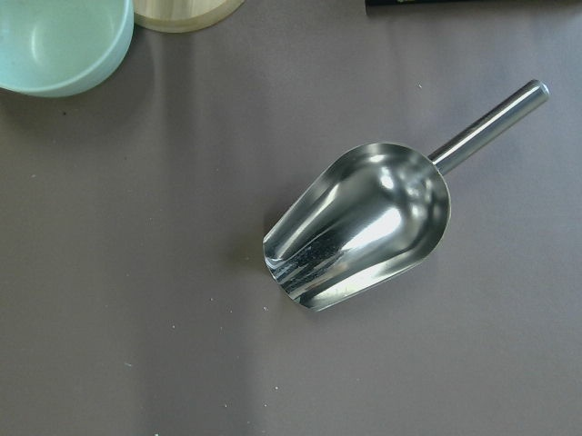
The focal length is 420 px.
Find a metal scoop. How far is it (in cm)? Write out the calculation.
Position in the image: (364, 227)
Endpoints: (375, 143), (447, 224)
Size in pixels = sqrt((447 - 375)^2 + (224 - 143)^2) = 108 px
Actual size: about 7.9 cm
Depth = focal length * actual size / size in pixels = 420 * 7.9 / 108 = 30.7 cm
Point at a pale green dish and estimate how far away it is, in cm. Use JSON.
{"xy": [55, 42], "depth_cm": 35.4}
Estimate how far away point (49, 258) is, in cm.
34.5
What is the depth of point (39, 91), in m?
0.30
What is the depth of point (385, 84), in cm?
35.4
